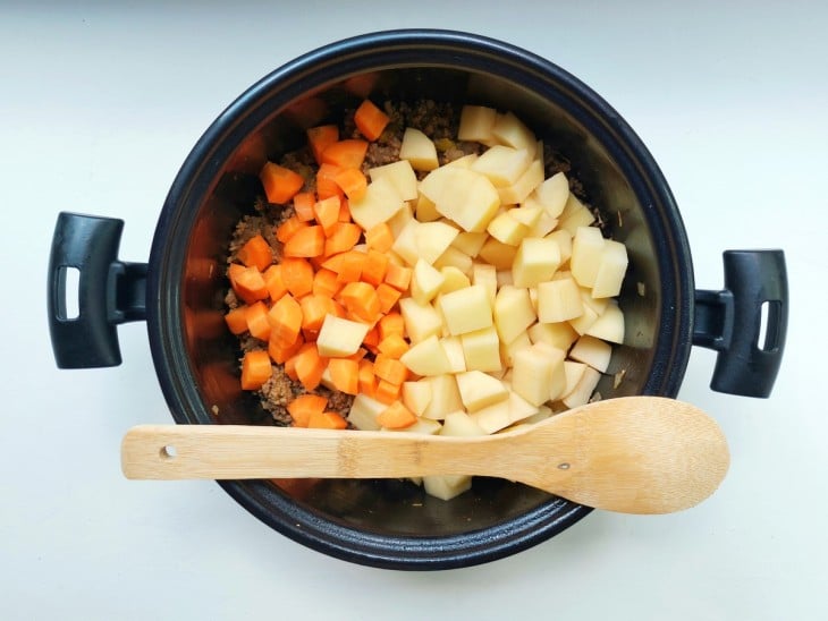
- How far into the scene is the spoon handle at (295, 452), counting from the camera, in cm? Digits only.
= 54.3
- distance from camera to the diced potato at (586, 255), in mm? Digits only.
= 580
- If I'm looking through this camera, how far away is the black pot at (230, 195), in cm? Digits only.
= 58.4
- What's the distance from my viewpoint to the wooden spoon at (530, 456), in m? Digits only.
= 0.548
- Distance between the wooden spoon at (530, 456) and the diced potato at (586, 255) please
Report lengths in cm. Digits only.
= 10.9
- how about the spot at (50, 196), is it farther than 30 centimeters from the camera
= Yes
